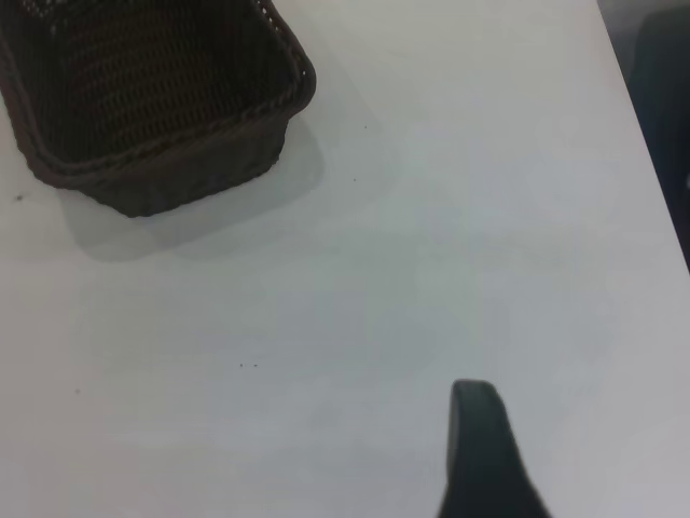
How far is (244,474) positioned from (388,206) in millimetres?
233

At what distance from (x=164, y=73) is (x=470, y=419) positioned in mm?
529

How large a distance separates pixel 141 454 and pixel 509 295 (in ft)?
0.92

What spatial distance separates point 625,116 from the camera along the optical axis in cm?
58.7

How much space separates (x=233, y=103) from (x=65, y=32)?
0.546 feet

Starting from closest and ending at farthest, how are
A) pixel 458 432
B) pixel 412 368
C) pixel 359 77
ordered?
pixel 458 432, pixel 412 368, pixel 359 77

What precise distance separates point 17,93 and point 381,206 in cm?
26.8

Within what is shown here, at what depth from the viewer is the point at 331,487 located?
0.41 m

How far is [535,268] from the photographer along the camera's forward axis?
0.50m

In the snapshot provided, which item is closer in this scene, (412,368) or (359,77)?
(412,368)

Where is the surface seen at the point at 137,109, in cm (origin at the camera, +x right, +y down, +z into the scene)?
(-16.8, -12.9, 54.9)

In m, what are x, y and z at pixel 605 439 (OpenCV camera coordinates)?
(0.176, 0.116, 0.437)

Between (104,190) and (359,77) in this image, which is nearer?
(104,190)

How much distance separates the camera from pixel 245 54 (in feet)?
1.71

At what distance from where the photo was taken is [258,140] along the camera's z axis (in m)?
0.47

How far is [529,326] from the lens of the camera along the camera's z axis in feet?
1.57

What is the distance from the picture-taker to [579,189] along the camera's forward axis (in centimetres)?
54.4

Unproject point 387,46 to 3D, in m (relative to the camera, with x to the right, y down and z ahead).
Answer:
(0.045, -0.205, 0.619)

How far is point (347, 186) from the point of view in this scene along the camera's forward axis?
536mm

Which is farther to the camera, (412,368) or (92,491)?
(412,368)

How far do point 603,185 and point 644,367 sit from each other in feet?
0.53

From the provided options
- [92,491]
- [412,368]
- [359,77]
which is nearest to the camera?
[92,491]

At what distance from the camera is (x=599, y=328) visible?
1.572 feet
